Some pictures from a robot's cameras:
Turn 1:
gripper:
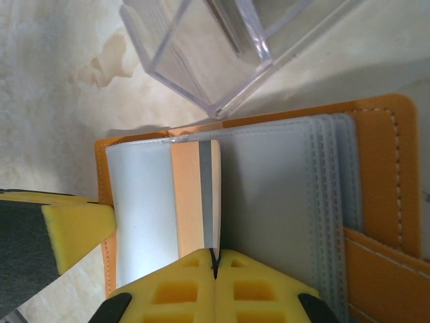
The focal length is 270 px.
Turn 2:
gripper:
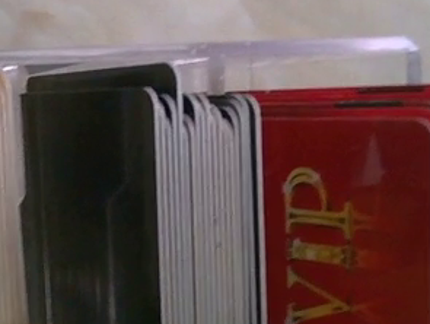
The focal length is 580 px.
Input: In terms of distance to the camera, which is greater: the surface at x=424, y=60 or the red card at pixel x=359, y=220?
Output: surface at x=424, y=60
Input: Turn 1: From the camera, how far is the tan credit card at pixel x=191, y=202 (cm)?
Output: 11
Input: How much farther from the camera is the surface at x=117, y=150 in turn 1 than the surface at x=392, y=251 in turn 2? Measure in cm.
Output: 5
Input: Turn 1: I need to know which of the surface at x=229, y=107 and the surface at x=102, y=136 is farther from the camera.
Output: surface at x=102, y=136
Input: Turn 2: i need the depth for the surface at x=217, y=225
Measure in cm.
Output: 8
